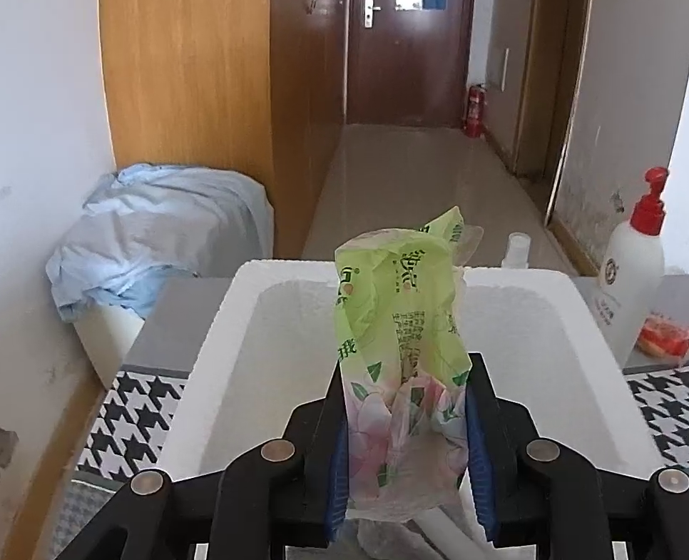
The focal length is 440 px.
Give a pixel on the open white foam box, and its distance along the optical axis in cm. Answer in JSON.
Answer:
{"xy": [548, 286], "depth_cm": 21.2}

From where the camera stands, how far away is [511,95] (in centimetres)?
264.5

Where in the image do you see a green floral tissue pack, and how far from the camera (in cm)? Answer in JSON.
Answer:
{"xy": [402, 329], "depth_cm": 10.6}

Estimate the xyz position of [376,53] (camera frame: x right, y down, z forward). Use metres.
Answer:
(0.218, -1.880, 3.305)

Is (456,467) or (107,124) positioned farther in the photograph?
(107,124)

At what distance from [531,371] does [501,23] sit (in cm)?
339.0

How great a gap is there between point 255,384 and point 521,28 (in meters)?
2.99

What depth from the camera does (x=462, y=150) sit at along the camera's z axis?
3158mm

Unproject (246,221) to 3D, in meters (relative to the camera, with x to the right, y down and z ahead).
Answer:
(-0.285, -0.164, 1.240)

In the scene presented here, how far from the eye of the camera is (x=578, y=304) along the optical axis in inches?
7.74

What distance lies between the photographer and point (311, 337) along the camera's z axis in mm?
229

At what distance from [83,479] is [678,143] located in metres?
1.57

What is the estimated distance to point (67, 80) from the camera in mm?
995

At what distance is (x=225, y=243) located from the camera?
1.14 meters

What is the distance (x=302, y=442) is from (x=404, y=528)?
16.4 cm

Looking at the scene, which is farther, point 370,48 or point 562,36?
point 370,48

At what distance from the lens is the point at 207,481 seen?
79 millimetres

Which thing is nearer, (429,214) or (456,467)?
(456,467)

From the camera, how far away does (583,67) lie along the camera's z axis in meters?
1.61
